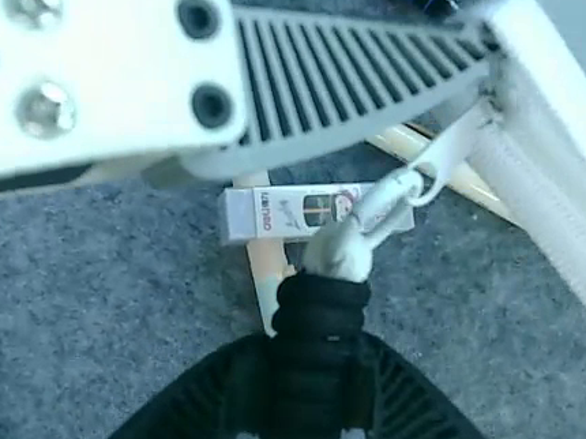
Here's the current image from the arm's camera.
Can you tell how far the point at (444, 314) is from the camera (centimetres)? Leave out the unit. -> 20.6
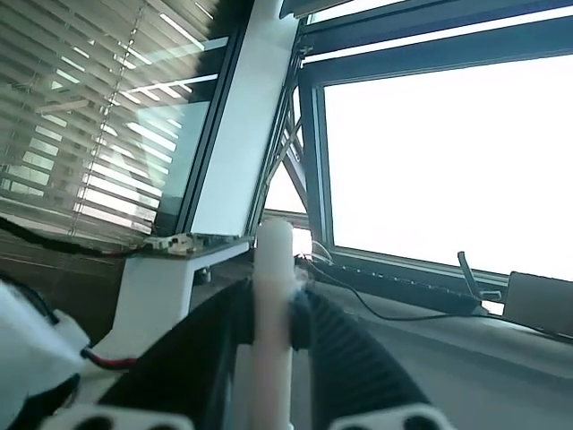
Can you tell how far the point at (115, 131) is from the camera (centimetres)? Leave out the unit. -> 67.4
